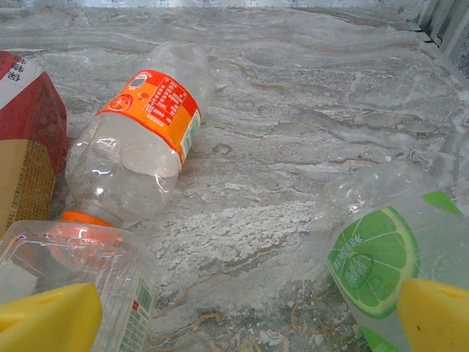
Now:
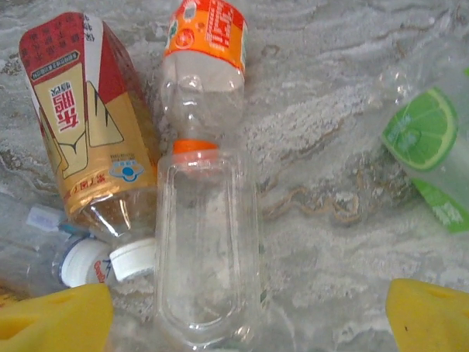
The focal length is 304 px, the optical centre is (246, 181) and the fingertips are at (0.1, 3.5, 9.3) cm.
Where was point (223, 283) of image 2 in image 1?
out of view
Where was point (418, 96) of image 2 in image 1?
[370, 213]
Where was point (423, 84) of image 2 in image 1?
[377, 202]
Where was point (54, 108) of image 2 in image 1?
out of view
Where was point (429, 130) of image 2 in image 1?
[383, 258]
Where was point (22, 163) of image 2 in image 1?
out of view
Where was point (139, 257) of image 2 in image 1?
out of view
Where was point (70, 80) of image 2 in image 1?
out of view
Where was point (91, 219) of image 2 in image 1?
out of view
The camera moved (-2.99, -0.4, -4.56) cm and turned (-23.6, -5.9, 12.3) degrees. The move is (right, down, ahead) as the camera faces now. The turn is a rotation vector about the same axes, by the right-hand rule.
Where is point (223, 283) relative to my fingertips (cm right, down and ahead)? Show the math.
Match in image 1: out of view, so can't triangulate
Estimated depth ≈ 16.4 cm
Right of the camera = (x − centre x) × depth / focal length = (223 − 246) × 16.4 / 304 = -1.2 cm
Down from the camera = (y − centre y) × depth / focal length = (283 − 181) × 16.4 / 304 = 5.5 cm
Offset = (right, down, depth) − fingertips = (-1.2, 5.5, 16.4) − (0.1, 3.5, 9.3) = (-1.3, 2.0, 7.1) cm
Is that point where the fingertips would close? no
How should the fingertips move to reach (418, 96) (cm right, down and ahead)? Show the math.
Match in image 1: (370, 213)
Lens distortion: small
With the camera's turn undone = (370, 213) rotated by (23.6, 5.9, -12.3) degrees = (408, 49)
Parallax in y = 49 − 96 = -47 px
Pixels from centre = 49 − 181 = -132 px
Depth = (focal length × move down − pixels from centre × move ahead) / parallax = (304 × (-0.4) − (-132) × (-4.56)) / (-47) = (-121.6 − 601.92) / (-47) = -723.52 / (-47) = 15.4 cm
Right of the camera = (x − centre x) × depth / focal length = (418 − 246) × 15.4 / 304 = 8.7 cm
Down from the camera = (y − centre y) × depth / focal length = (96 − 181) × 15.4 / 304 = -4.3 cm
Offset = (right, down, depth) − fingertips = (8.7, -4.3, 15.4) − (0.1, 3.5, 9.3) = (8.6, -7.8, 6.1) cm
Is that point where the fingertips would close? no
